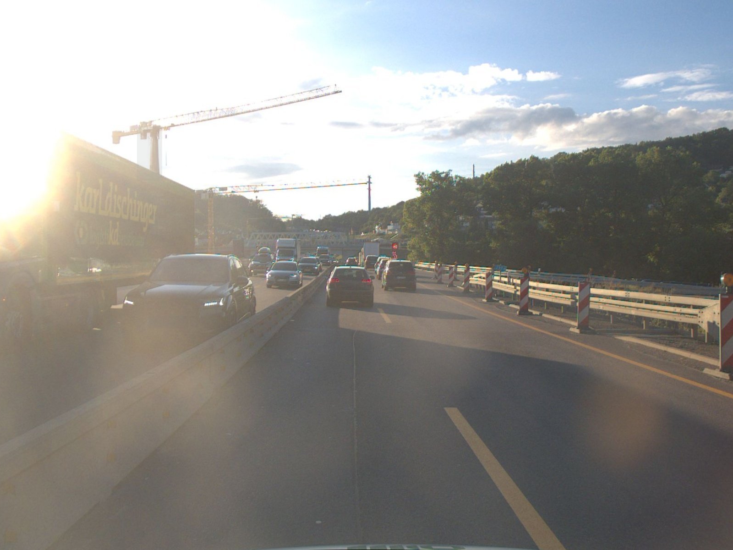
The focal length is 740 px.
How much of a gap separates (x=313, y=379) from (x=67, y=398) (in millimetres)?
3183

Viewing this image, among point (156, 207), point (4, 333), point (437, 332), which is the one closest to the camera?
point (4, 333)

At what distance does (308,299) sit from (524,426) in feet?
73.3

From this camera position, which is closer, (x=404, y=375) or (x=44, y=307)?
(x=404, y=375)

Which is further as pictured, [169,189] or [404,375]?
[169,189]

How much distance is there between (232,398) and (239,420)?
4.24ft

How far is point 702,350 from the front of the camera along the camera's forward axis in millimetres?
13825

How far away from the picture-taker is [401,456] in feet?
19.9

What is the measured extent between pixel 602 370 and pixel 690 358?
7.92 feet

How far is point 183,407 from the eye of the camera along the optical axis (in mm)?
7208

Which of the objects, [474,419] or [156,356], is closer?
[474,419]

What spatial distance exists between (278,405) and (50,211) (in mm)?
7840

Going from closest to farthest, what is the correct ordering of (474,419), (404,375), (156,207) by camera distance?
1. (474,419)
2. (404,375)
3. (156,207)

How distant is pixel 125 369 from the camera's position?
431 inches

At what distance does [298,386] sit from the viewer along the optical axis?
9.67 meters

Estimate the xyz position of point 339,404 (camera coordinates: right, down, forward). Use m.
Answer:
(-0.30, 1.40, 8.39)

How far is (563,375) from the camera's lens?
1078 centimetres

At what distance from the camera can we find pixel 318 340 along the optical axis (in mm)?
15409

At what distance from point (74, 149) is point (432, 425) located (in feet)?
35.0

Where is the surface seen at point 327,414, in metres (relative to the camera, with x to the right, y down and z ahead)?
(-0.41, 1.41, 7.86)

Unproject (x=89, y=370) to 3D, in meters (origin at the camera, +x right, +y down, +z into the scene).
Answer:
(-4.07, 1.34, 10.88)

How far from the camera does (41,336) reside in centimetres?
1352

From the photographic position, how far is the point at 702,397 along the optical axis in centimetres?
920
